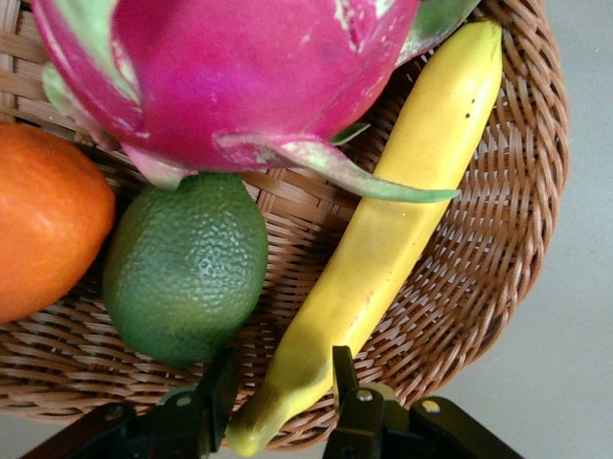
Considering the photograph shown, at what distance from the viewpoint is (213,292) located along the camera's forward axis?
0.467 feet

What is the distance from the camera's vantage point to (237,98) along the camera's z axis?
0.088m

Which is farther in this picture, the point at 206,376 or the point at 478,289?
the point at 478,289

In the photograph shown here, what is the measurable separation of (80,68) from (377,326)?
178 mm

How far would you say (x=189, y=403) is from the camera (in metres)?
0.113

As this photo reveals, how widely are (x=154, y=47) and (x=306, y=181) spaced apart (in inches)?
4.74

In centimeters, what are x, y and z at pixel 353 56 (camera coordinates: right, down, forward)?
(1.1, -4.3, 9.1)

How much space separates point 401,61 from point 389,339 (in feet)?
0.458

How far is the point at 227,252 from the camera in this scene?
14.3 cm

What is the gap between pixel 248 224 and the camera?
151mm

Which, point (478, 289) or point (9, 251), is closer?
point (9, 251)

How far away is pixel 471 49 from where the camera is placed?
0.477 feet

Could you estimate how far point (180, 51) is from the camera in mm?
82

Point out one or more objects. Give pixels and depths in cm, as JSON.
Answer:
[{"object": "banana", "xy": [382, 249], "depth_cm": 16.9}]

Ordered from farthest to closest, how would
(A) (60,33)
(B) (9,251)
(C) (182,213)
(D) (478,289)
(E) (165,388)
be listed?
(D) (478,289), (E) (165,388), (C) (182,213), (B) (9,251), (A) (60,33)

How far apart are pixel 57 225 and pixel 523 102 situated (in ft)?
0.624

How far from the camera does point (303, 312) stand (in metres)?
0.178

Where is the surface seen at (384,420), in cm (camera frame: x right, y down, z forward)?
(2.2, 5.5, 10.7)
